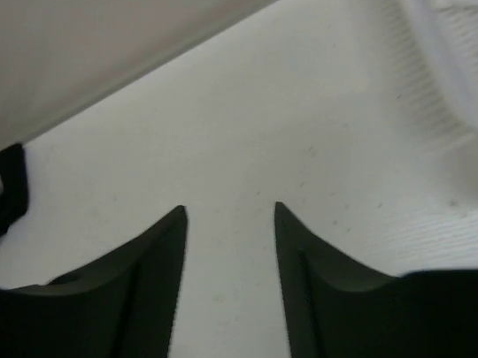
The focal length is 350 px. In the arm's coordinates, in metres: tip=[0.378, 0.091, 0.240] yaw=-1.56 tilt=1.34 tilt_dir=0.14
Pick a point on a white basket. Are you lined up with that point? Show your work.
White basket: pixel (449, 35)
Where the gripper would land if lowered vertically: (351, 273)
Offset right in the image ≈ 0.134 m
Offset up in the image ≈ 0.222 m
Image right, in the arm's axes = (cos(yaw), sin(yaw)) = (cos(-1.56), sin(-1.56)) = (0.011, -1.000)
Image up, in the arm's axes = (-sin(yaw), cos(yaw)) = (1.000, 0.011)
Move = offset right · image right + offset up · image up = 0.134 · (0.011, -1.000) + 0.222 · (1.000, 0.011) = (0.223, -0.132) m
Goal = tip + move = (0.378, 0.091) + (0.223, -0.132) = (0.601, -0.041) m
Distance to move = √(0.223² + (-0.132)²) = 0.259 m
Lined up (within 0.02 m)? 0.259 ≥ 0.02, so no
